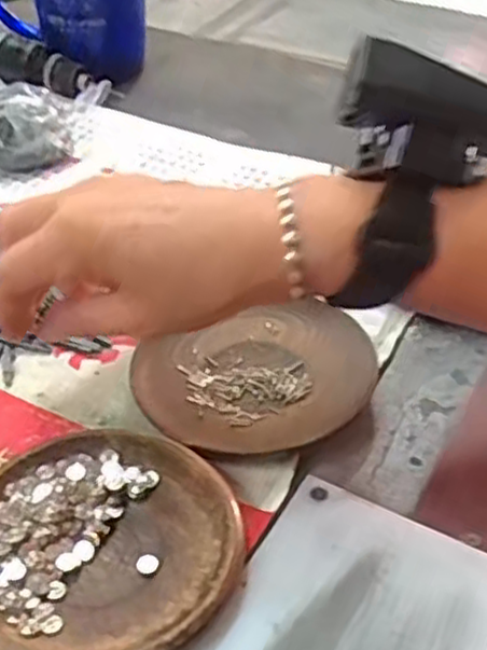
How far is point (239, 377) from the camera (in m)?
0.379
